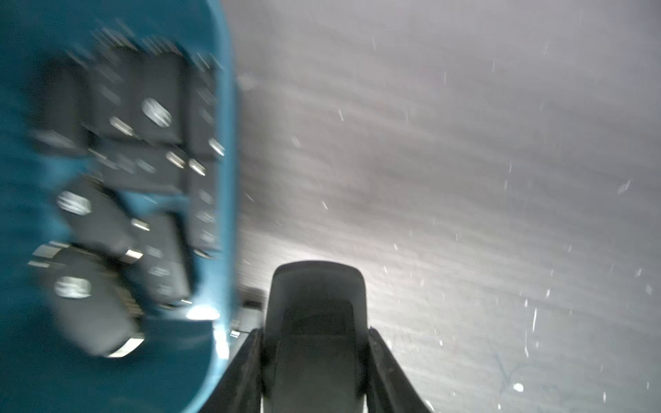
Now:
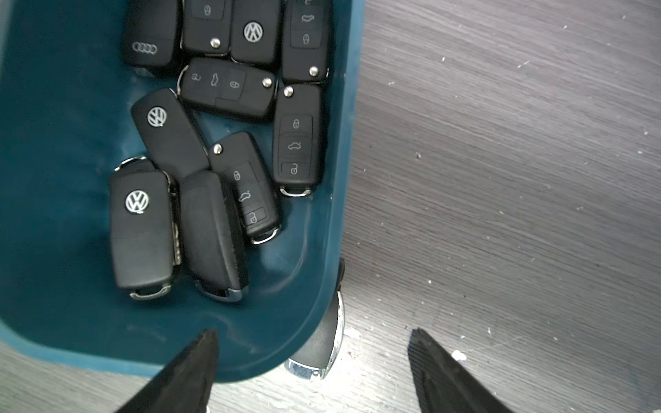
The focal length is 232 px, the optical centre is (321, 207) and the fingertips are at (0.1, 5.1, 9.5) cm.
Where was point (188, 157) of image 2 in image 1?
[117, 236]
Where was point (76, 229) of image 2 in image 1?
[21, 315]
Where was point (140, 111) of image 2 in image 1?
[60, 198]
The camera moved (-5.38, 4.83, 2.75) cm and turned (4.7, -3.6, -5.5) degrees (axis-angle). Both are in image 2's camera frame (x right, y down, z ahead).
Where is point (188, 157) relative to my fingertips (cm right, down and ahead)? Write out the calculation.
Match in image 1: (117, 236)
Lens distortion: small
Without the rotation = (117, 236) rotated by (-4.7, 3.6, 5.5) degrees = (137, 235)
Shift in y = 235 - 157 = 78 px
Pixels from centre = 235 - 207 = 28 px
Depth = (focal length * move down - pixels from centre * move ahead) / shift = (232 * 4.83 - 28 * 2.75) / 78 = (1120.56 - 77) / 78 = 1043.56 / 78 = 13.4 cm
Right of the camera ≈ -7.7 cm
Down from the camera ≈ -2.7 cm
Offset = (right, down, depth) - fingertips = (-7.7, -2.7, 13.4) - (0.1, 5.1, 9.5) = (-7.8, -7.8, 3.9) cm
Between the fingers? no
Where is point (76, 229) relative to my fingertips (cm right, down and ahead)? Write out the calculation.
Match in image 1: (21, 315)
Lens distortion: small, but non-square pixels can throw off triangulation
Depth ≈ 12.9 cm
Right of the camera = (x - centre x) * depth / focal length = (76 - 321) * 12.9 / 232 = -13.6 cm
Down from the camera = (y - centre y) * depth / focal length = (229 - 207) * 12.9 / 232 = 1.2 cm
Offset = (right, down, depth) - fingertips = (-13.6, 1.2, 12.9) - (0.1, 5.1, 9.5) = (-13.7, -3.9, 3.4) cm
Between the fingers? no
